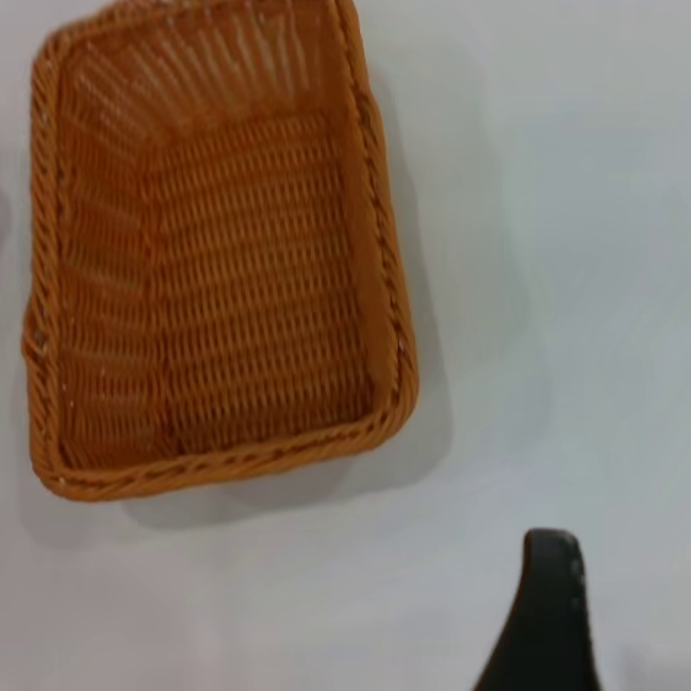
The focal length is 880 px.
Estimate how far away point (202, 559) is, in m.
0.499
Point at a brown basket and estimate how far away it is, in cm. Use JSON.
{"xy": [211, 241], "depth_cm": 56.8}
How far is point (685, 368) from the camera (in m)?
0.505
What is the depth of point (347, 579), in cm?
48.6
